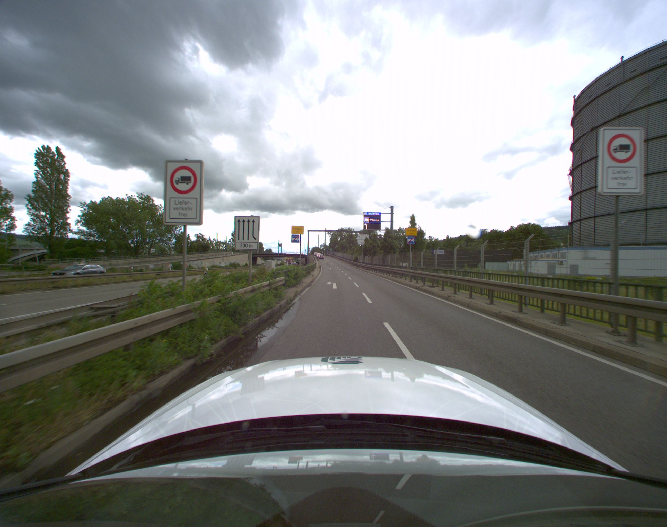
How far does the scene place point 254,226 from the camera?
11.8 m

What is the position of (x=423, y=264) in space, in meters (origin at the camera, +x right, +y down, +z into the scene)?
(6.11, 0.19, 17.95)

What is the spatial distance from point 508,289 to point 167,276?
30.1 m

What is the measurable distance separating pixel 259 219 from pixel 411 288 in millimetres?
9483

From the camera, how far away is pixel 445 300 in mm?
9977

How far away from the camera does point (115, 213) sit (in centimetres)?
5178

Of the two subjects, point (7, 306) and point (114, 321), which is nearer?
point (114, 321)

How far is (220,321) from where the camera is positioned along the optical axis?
4596mm

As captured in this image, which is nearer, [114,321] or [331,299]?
[114,321]

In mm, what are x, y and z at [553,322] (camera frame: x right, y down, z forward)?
(5036, 1390, 5837)

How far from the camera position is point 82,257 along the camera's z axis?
4966 cm

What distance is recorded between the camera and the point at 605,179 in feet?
16.1

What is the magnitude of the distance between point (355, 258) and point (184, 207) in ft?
163

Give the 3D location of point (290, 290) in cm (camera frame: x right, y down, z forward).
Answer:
(-237, 143, 1251)

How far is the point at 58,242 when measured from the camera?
42.9 metres

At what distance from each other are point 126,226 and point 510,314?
220 ft

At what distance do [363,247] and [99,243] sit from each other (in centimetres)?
5883

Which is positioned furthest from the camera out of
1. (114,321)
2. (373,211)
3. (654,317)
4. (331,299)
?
(373,211)

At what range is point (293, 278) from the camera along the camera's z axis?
14.7 metres

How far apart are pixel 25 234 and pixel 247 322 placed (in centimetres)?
6131

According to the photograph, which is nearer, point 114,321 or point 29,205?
point 114,321

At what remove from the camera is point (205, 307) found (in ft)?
14.1

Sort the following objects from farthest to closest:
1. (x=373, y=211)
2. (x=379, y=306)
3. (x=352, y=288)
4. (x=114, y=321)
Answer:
(x=373, y=211) > (x=352, y=288) > (x=379, y=306) > (x=114, y=321)
